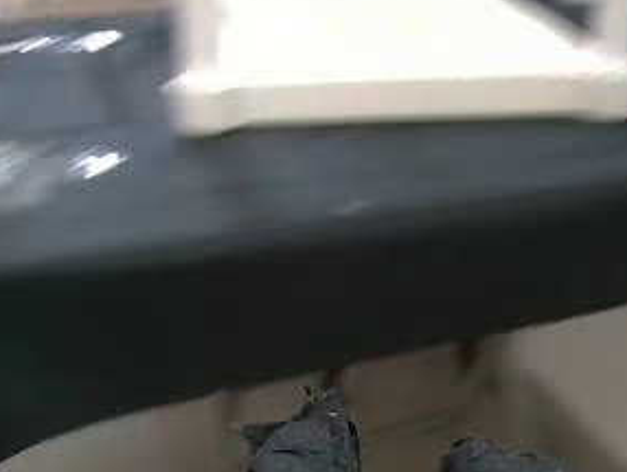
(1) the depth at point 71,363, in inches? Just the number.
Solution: 18.6
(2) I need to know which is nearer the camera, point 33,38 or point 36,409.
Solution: point 36,409
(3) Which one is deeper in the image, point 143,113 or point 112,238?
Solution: point 143,113
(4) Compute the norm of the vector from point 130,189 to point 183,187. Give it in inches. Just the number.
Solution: 1.3
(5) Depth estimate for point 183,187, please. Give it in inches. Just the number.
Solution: 22.6
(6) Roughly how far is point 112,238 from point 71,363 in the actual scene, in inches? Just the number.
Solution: 2.8
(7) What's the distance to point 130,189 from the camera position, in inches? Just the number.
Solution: 22.5
